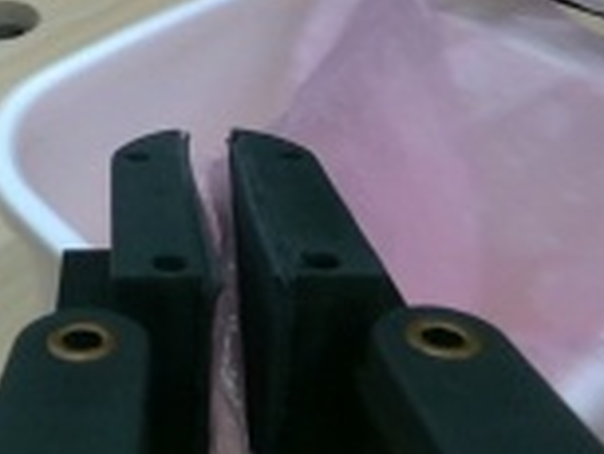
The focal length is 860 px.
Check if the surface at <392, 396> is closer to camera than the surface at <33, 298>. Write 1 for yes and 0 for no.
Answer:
1
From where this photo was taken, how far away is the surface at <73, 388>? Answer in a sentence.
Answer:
The photo places the surface at <73, 388> at a depth of 6.4 cm.
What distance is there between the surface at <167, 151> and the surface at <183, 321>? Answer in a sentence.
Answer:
A straight line from the surface at <167, 151> to the surface at <183, 321> would be 3.5 cm long.
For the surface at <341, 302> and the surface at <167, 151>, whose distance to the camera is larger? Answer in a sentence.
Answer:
Of the pair the surface at <341, 302> and the surface at <167, 151>, the one farther out is the surface at <167, 151>.
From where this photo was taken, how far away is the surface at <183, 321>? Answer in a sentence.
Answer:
The estimated depth of the surface at <183, 321> from the camera is 7.9 cm.
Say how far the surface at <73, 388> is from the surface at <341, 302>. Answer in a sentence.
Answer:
A string stretched from the surface at <73, 388> to the surface at <341, 302> would measure 2.6 cm.
